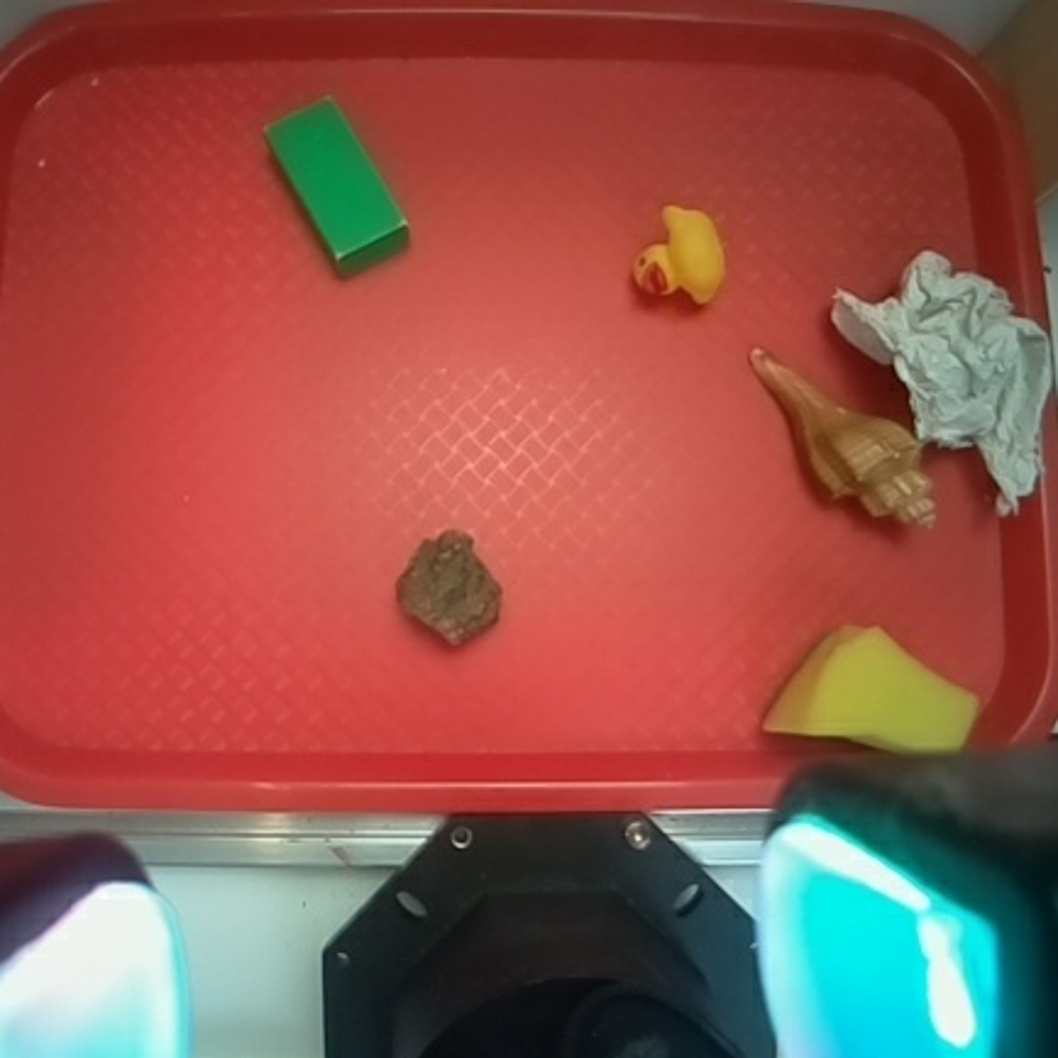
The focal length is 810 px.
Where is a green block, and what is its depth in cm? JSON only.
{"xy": [335, 184], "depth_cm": 29.4}
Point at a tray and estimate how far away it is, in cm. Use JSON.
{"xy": [174, 709], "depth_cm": 28.9}
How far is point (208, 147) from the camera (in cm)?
30.3
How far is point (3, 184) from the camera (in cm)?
29.9
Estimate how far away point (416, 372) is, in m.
0.300
